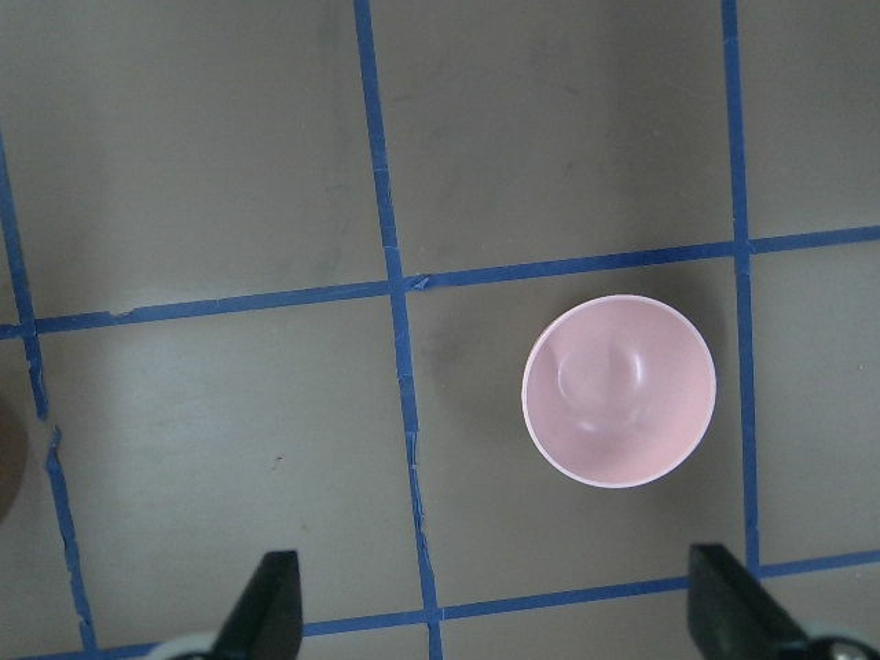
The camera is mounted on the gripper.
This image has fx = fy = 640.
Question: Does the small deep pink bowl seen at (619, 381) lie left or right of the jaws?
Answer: right

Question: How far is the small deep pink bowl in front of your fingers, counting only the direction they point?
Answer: 0.282 m

